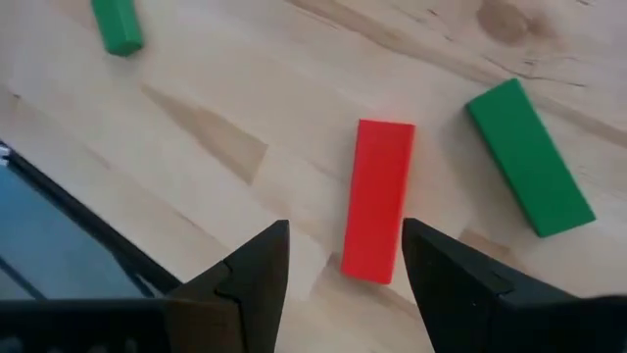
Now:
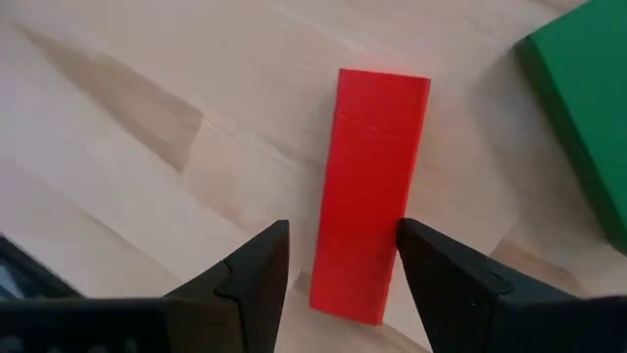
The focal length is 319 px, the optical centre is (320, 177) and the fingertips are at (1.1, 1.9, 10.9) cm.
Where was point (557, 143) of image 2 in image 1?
[494, 166]
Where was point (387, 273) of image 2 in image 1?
[393, 248]
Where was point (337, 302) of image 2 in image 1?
[358, 268]
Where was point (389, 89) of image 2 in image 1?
[387, 132]
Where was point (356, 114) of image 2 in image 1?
[368, 147]
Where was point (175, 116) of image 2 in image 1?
[249, 147]
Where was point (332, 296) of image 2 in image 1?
[355, 264]
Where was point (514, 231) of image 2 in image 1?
[471, 222]
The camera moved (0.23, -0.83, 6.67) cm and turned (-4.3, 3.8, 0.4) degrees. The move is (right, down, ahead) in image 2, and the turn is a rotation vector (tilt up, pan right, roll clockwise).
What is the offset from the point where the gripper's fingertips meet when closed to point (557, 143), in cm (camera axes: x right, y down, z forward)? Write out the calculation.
Same point in image 1: (494, 166)
Lens distortion: small
Corrected for the turn = (494, 166) rotated by (4.3, -3.8, -0.4) degrees = (468, 142)
Disparity in x = 468 - 557 = -89 px
Pixels from centre = 468 - 320 = 148 px
Depth = (focal length · move right - pixels from centre · move ahead) / disparity = (319 · 0.23 - 148 · 6.67) / (-89) = (73.37 - 987.16) / (-89) = -913.79 / (-89) = 10.3 cm
Right of the camera = (x - centre x) · depth / focal length = (557 - 320) · 10.3 / 319 = 7.7 cm
Down from the camera = (y - centre y) · depth / focal length = (143 - 177) · 10.3 / 319 = -1.1 cm
From the fingertips = (right, down, depth) - fingertips = (7.7, -1.1, 10.3) - (1.1, 1.9, 10.9) = (6.6, -3.0, -0.6) cm
Between the fingers? no
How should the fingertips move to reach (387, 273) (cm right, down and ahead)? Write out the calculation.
Same point in image 1: (393, 248)
Lens distortion: small
Corrected for the turn = (393, 248) rotated by (4.3, -3.8, -0.4) degrees = (371, 222)
Disparity in y = 222 - 273 = -51 px
Pixels from centre = 222 - 177 = 45 px
Depth = (focal length · move down - pixels from centre · move ahead) / disparity = (319 · (-0.83) - 45 · 6.67) / (-51) = (-264.77 - 300.15) / (-51) = -564.92 / (-51) = 11.1 cm
Right of the camera = (x - centre x) · depth / focal length = (387 - 320) · 11.1 / 319 = 2.3 cm
Down from the camera = (y - centre y) · depth / focal length = (273 - 177) · 11.1 / 319 = 3.3 cm
From the fingertips = (right, down, depth) - fingertips = (2.3, 3.3, 11.1) - (1.1, 1.9, 10.9) = (1.2, 1.4, 0.2) cm
Between the fingers? maybe
